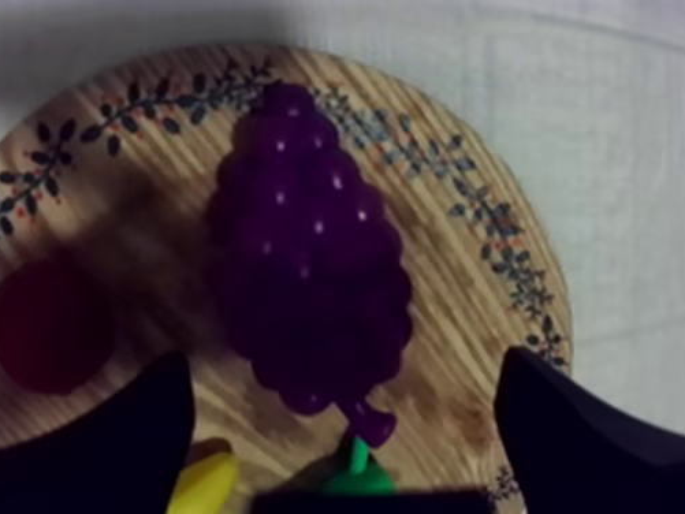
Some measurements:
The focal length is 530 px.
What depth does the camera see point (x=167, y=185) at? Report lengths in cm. 19.8
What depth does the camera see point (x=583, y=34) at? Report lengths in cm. 24.1
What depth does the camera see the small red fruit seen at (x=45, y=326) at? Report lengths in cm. 15.8
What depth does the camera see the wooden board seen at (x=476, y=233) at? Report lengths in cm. 23.0
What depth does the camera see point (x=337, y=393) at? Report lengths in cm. 18.6
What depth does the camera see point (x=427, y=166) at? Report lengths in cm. 21.9
